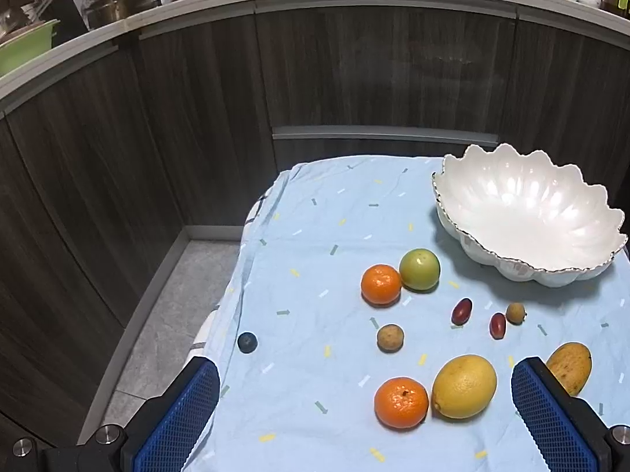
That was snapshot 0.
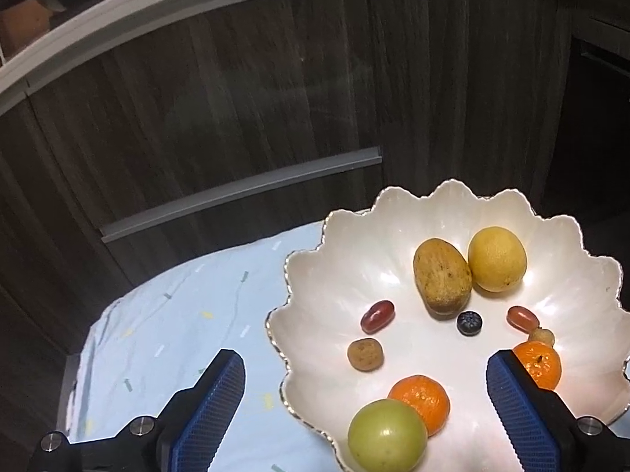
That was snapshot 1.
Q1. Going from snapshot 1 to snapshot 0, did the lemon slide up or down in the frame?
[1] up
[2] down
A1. 2

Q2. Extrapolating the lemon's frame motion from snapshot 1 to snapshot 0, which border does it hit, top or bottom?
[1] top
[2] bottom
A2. 2

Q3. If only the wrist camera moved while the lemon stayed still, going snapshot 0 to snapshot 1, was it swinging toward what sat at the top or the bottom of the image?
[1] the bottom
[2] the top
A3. 1

